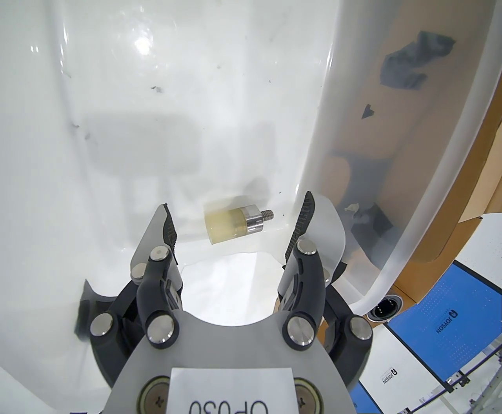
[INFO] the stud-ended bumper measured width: 2.5 centimetres
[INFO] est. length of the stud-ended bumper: 6.1 centimetres
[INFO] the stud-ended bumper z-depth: 15.6 centimetres
